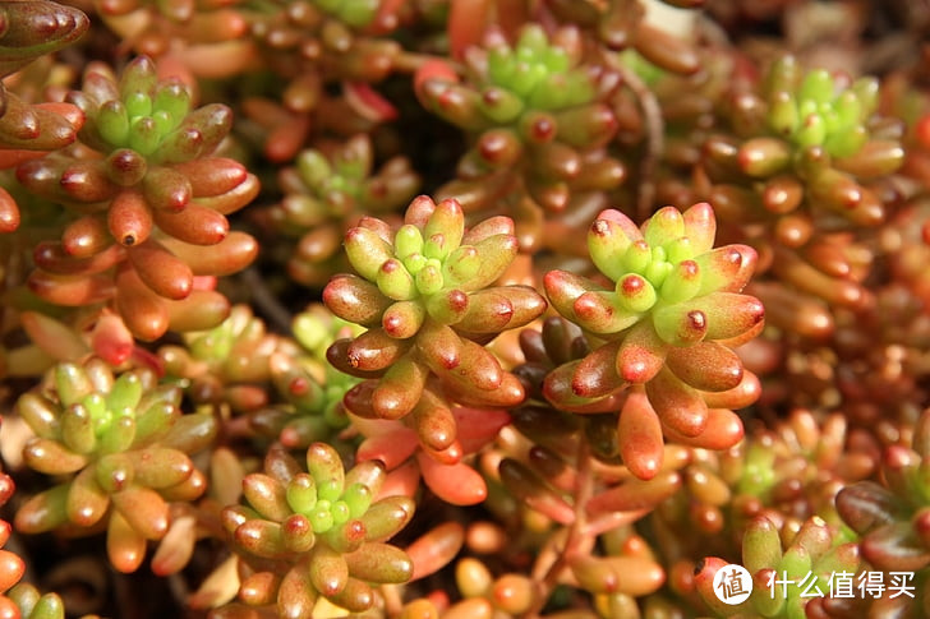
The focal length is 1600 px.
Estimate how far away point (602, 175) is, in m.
0.303
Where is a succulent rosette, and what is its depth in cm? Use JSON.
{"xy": [142, 204], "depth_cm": 26.0}
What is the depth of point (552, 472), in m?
0.269
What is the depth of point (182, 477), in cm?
25.5
